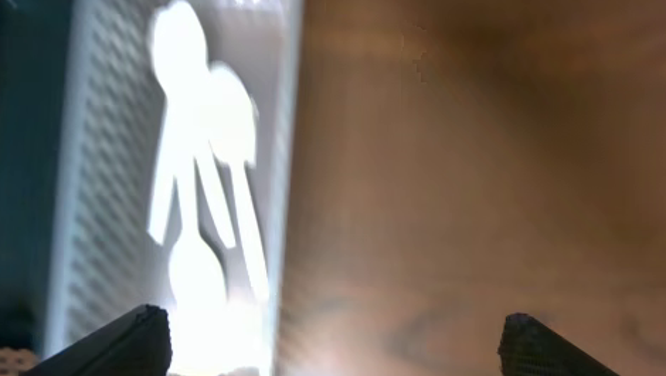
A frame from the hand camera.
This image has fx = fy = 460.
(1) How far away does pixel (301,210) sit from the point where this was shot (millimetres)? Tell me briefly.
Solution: Estimated at 345 mm.
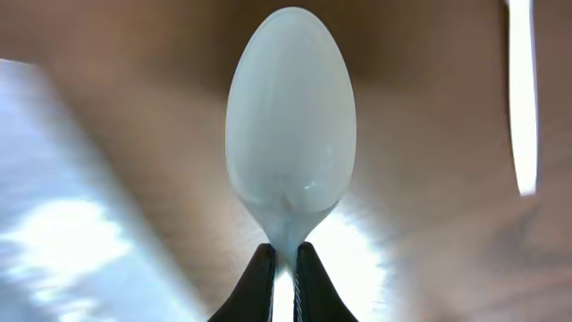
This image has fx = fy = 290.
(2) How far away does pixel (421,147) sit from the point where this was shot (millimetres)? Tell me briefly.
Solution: Estimated at 147 mm.
